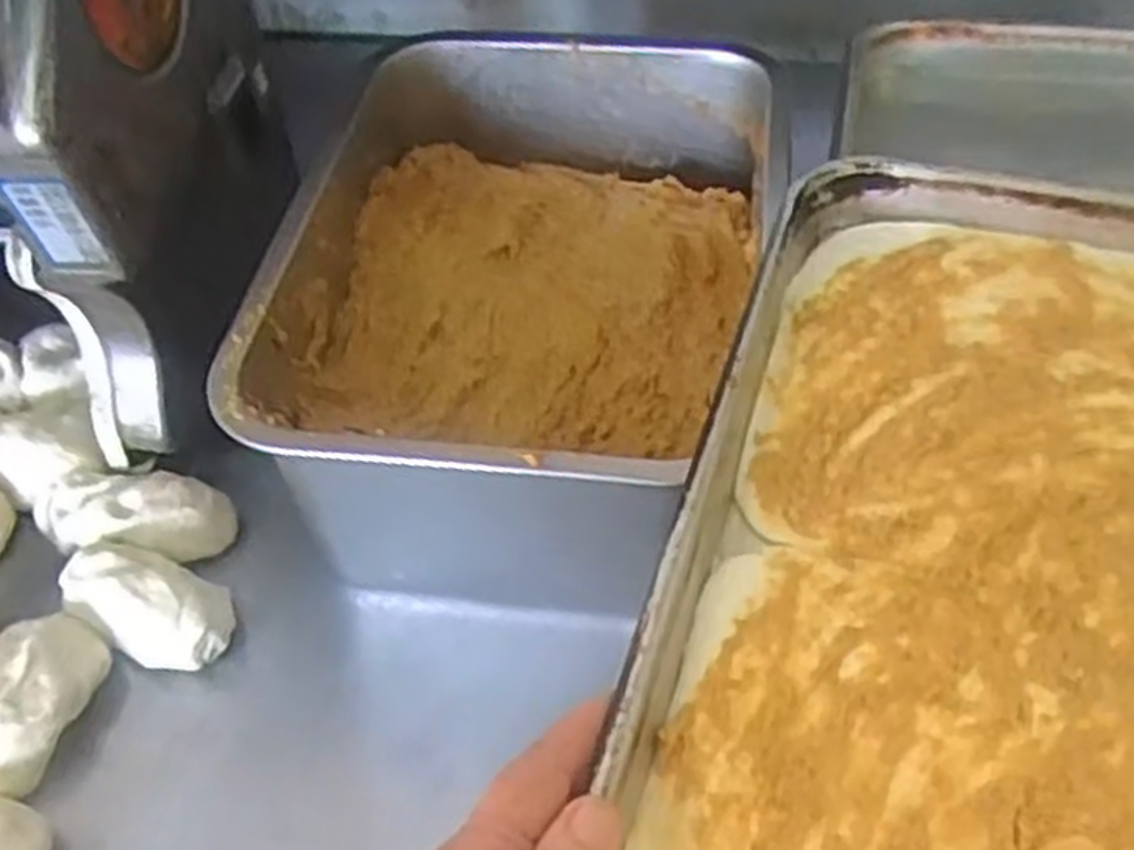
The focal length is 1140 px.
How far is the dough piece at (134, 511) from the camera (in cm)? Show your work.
Edge pixels: (31, 507), (238, 523)
True span: about 11.8 cm
Apparent span = sqrt((238 - 31)^2 + (523 - 507)^2) = 208 px
Depth = focal length * true span / apparent span = 1140 * 11.8 / 208 = 64.7 cm
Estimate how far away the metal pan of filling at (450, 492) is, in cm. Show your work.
Edge pixels: (772, 64), (352, 583)
True span: about 38.6 cm
Apparent span = sqrt((772 - 352)^2 + (583 - 64)^2) = 668 px
Depth = focal length * true span / apparent span = 1140 * 38.6 / 668 = 65.9 cm
